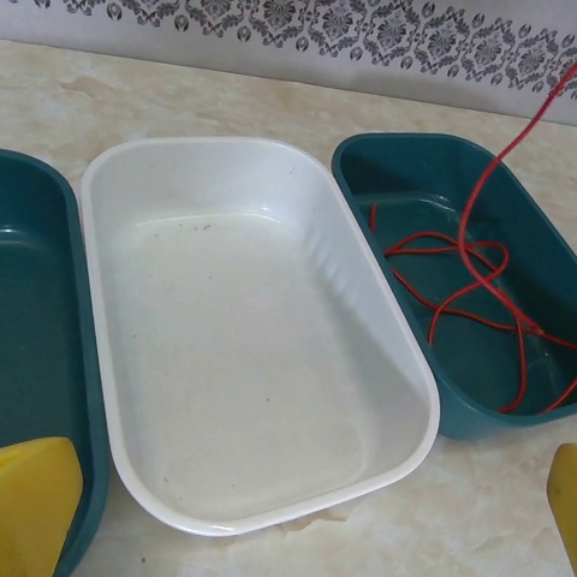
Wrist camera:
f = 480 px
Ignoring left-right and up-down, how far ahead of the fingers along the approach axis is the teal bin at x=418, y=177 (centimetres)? That'd be 35.7 centimetres.
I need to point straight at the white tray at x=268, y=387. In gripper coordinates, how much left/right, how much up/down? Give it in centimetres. The sideways and vertical offset from the gripper's axis to the white tray at x=268, y=387 is 2.8 centimetres to the left and 11.2 centimetres down.
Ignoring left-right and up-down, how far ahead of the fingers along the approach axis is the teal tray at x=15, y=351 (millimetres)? That'd be 156 millimetres.
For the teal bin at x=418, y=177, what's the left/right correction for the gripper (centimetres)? Best guess: 9.3 centimetres to the right.
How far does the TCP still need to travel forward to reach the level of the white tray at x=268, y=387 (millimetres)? 171 millimetres along the approach axis.
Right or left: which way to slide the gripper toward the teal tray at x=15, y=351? Left, judging by the image.
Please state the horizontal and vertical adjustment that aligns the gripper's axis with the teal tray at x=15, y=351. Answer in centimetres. Aligning the claw with the teal tray at x=15, y=351 in the gripper's own frame takes 17.1 centimetres to the left and 7.6 centimetres down.
